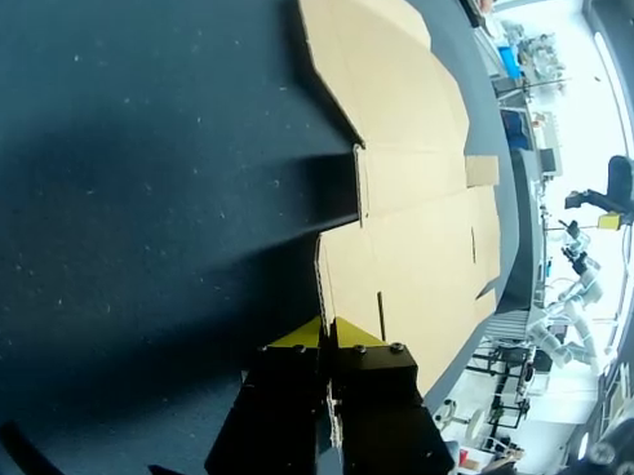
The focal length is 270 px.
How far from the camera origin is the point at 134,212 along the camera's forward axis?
0.081 meters

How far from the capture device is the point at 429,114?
0.210 metres

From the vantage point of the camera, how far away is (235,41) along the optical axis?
0.104 meters

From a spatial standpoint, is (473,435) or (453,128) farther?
(473,435)

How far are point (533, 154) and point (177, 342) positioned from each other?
200.9 centimetres

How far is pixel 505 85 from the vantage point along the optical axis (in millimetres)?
2776

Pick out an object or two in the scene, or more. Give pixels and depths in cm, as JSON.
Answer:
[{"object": "cardboard", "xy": [407, 164], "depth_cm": 18.0}]

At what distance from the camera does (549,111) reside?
2.614 m

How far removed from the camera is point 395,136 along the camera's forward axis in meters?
0.172

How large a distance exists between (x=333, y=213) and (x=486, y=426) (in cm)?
593.1

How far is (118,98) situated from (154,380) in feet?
0.355

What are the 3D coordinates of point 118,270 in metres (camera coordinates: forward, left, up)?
(0.076, 0.070, -0.012)

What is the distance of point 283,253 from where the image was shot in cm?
12.2

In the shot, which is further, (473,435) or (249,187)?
(473,435)

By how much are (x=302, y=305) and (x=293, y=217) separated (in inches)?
1.65

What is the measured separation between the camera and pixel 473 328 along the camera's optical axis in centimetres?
27.6

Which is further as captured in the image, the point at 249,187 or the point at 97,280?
the point at 249,187

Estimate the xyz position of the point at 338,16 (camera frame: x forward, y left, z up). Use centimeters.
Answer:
(14.1, -1.3, 15.2)
